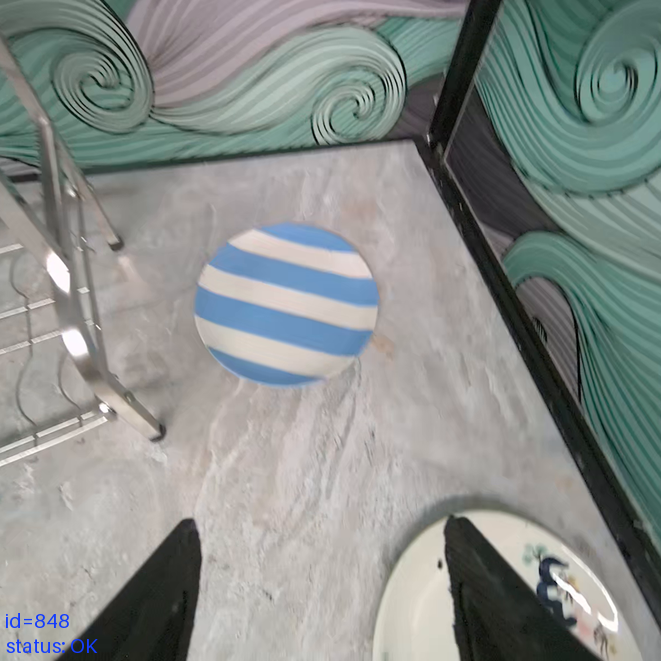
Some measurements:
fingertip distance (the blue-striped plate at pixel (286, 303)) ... 33.0 centimetres
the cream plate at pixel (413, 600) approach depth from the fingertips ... 10.9 centimetres
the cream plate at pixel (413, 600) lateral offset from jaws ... Right 7.5 centimetres
